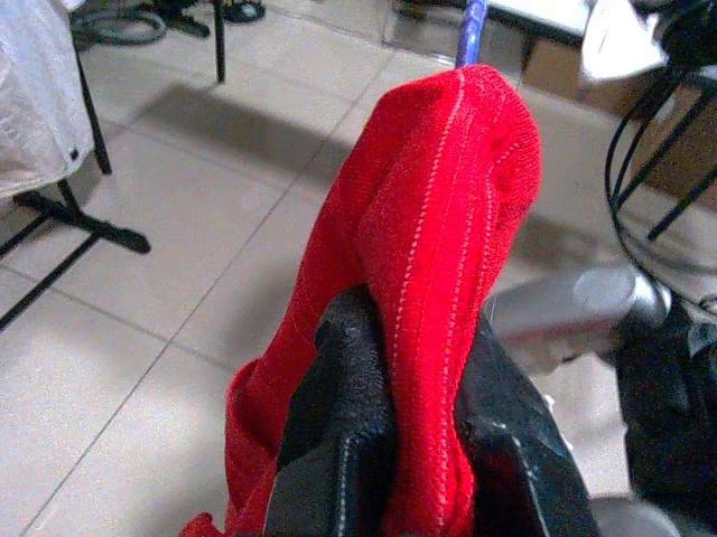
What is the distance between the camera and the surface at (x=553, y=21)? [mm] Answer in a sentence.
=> The surface at (x=553, y=21) sits 598 mm from the camera.
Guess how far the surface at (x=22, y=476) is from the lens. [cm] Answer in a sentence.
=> The surface at (x=22, y=476) lies at roughly 78.1 cm from the camera.
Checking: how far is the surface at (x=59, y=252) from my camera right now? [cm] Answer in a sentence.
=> Relative to the camera, the surface at (x=59, y=252) sits at a depth of 102.8 cm.
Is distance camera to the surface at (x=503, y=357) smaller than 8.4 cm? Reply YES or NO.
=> YES
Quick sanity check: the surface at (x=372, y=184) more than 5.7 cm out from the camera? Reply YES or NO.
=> YES
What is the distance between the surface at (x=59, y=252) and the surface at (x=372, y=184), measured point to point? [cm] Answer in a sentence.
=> A string stretched from the surface at (x=59, y=252) to the surface at (x=372, y=184) would measure 117.1 cm.
